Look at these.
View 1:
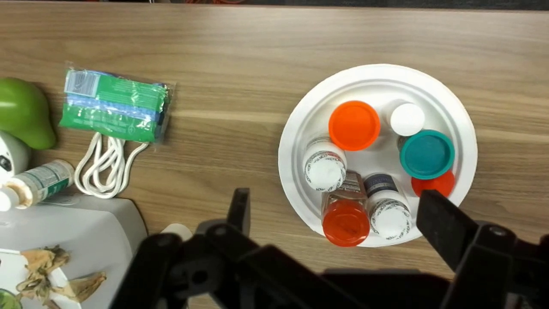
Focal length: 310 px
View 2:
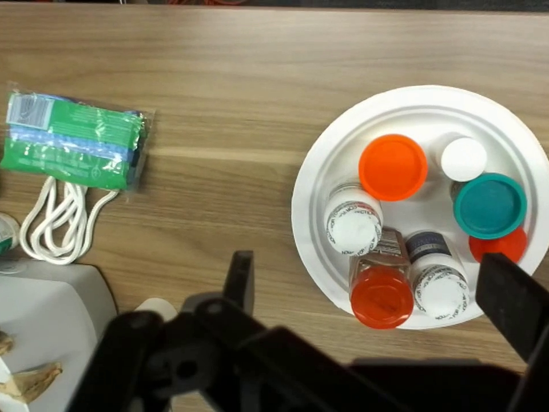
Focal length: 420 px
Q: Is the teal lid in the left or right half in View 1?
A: right
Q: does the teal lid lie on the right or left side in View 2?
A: right
